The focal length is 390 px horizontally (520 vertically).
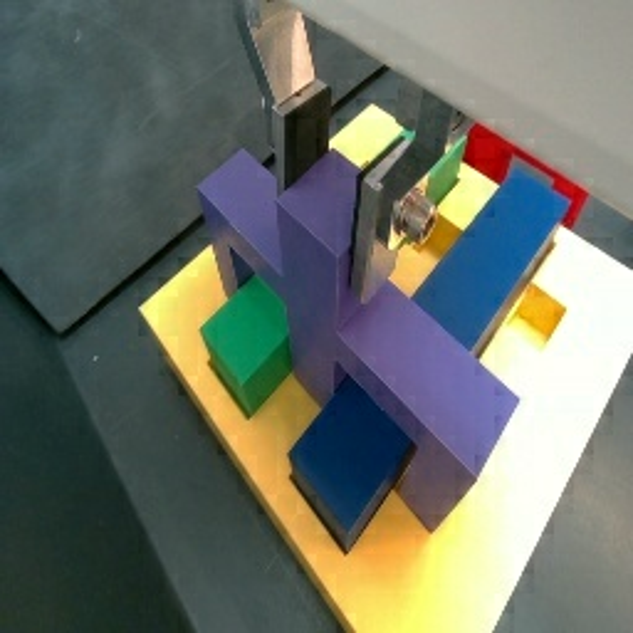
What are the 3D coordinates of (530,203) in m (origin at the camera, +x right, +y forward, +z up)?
(0.132, 0.229, 0.052)

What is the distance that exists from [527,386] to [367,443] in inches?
3.98

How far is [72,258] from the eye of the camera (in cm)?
30.8

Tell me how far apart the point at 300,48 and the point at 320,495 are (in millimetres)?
127

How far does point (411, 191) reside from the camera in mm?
112

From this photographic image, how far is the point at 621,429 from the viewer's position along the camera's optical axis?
0.809 feet

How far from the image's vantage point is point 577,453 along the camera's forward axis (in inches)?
7.44

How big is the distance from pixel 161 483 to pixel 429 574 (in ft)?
0.560

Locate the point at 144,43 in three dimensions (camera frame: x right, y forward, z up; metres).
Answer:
(-0.140, 0.326, 0.176)

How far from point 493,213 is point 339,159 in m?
0.127

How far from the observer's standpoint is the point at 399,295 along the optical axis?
161 millimetres

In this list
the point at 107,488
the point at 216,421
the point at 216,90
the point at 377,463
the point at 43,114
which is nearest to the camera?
the point at 377,463

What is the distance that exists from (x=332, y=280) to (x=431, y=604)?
0.116 meters

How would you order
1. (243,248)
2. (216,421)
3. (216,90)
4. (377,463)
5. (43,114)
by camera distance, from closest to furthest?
(377,463), (243,248), (216,421), (43,114), (216,90)

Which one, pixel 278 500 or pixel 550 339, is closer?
pixel 278 500

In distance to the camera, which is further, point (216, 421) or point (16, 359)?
point (16, 359)

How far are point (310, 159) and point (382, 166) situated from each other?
0.039 meters

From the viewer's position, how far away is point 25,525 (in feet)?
0.551

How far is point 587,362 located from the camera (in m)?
0.211

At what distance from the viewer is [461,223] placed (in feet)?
0.866

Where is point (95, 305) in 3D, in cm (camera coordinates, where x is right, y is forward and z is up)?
(-18.0, 32.3, 0.9)

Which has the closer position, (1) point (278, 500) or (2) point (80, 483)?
(1) point (278, 500)

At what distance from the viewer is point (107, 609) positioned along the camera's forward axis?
176 mm
